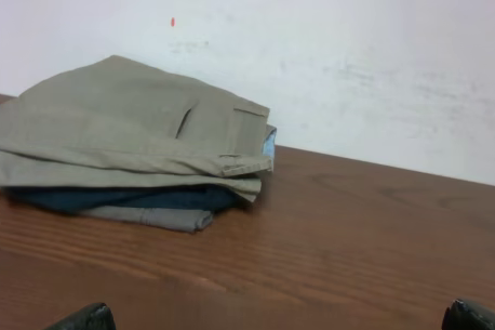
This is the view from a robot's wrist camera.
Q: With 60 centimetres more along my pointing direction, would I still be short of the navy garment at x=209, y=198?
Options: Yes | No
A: No
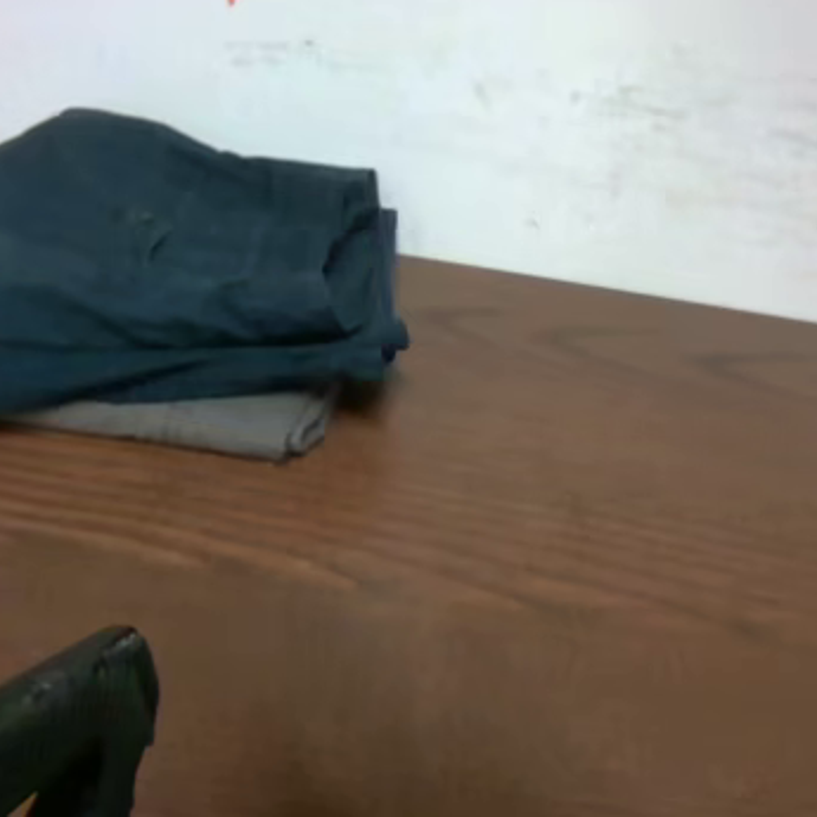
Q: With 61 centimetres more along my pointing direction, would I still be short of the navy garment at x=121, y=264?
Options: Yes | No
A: No
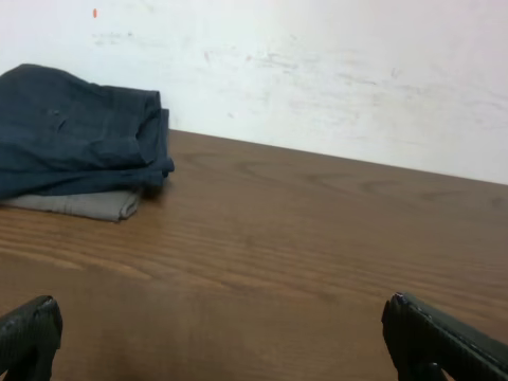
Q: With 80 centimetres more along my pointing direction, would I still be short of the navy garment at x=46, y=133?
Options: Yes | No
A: No
